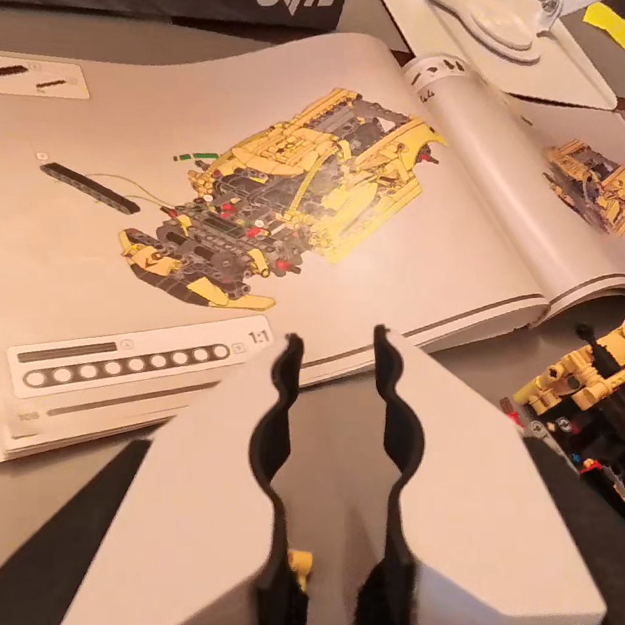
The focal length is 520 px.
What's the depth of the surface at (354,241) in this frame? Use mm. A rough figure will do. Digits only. 254
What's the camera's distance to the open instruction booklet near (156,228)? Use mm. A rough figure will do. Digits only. 237
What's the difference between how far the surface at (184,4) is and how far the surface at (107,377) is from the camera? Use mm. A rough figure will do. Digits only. 138
